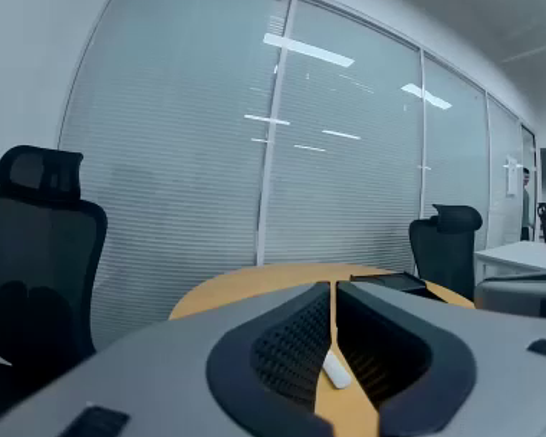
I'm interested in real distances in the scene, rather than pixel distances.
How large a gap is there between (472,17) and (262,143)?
2.990 m

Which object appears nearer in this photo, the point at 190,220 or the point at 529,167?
the point at 190,220

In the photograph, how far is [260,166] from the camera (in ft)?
3.370

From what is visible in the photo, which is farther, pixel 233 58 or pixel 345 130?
pixel 345 130

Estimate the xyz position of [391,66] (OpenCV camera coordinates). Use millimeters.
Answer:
(756, -1020, 1084)

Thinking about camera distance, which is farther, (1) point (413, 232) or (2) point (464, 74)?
(2) point (464, 74)

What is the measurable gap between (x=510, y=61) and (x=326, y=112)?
3193 mm

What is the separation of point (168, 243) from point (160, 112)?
58.1cm

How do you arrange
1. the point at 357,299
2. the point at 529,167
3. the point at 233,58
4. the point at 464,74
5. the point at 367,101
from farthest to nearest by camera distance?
the point at 529,167 → the point at 464,74 → the point at 367,101 → the point at 233,58 → the point at 357,299

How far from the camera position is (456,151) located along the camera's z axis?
51.14 inches

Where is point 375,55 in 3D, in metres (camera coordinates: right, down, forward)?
(0.621, -1.061, 1.052)

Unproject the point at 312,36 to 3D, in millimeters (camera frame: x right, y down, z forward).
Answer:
(171, -1027, 964)

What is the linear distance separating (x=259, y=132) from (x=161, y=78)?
0.539 metres

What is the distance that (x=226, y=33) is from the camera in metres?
0.891

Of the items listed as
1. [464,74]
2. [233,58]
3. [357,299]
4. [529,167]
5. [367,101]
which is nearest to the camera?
[357,299]

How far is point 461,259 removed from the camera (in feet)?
3.035

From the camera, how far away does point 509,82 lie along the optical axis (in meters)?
1.454

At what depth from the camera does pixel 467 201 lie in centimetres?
139.6

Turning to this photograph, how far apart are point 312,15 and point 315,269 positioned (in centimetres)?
143.2

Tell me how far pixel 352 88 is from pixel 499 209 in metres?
2.197

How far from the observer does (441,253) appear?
92.8 centimetres

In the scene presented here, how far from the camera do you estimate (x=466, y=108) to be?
4.233 feet

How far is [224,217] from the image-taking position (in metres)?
1.030
